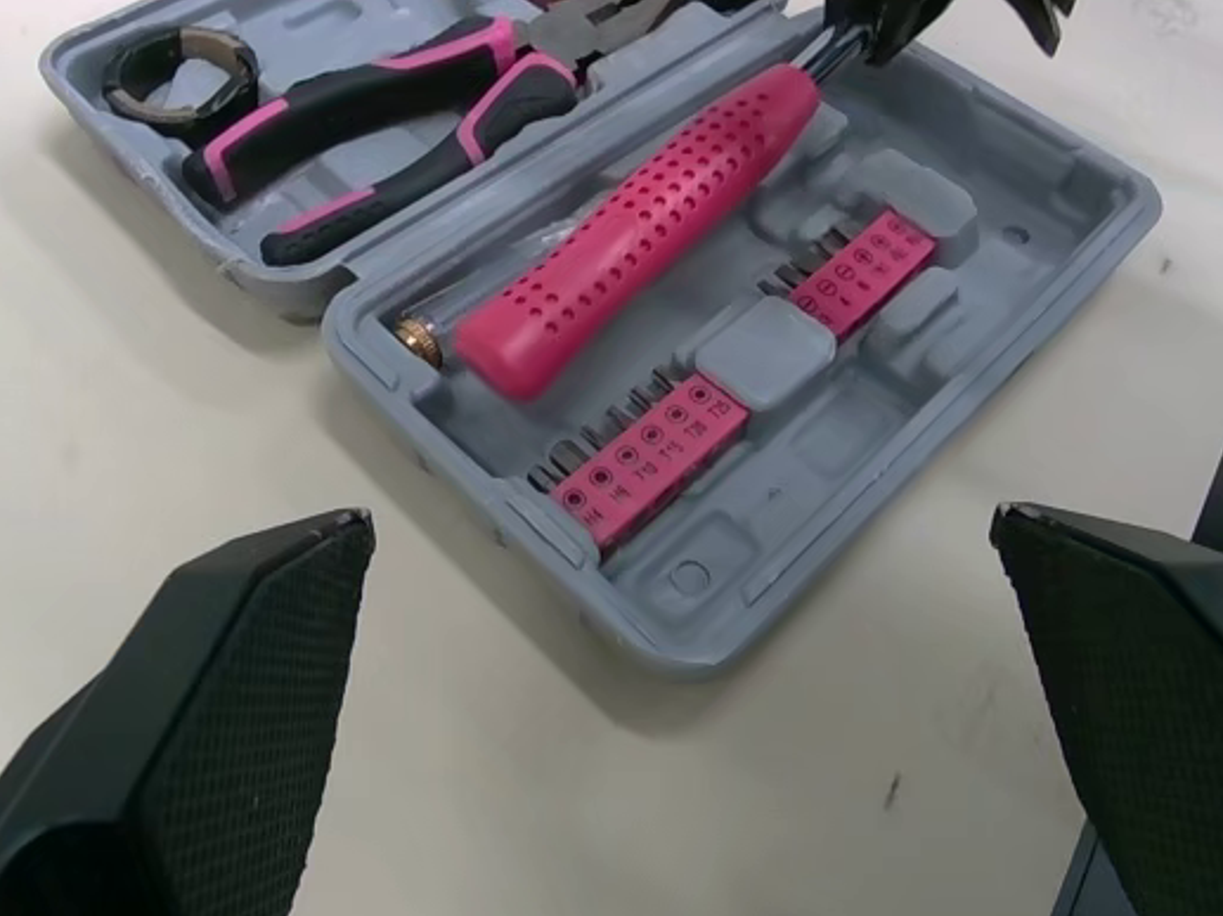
Which way does the tool case near (x=1025, y=214) travel if it's shoved outward, away from the photo's middle, left or right? Answer: Right
If the tool case near (x=1025, y=214) is the target, which direction of camera turn would worsen the aim, left or right? Answer: Left
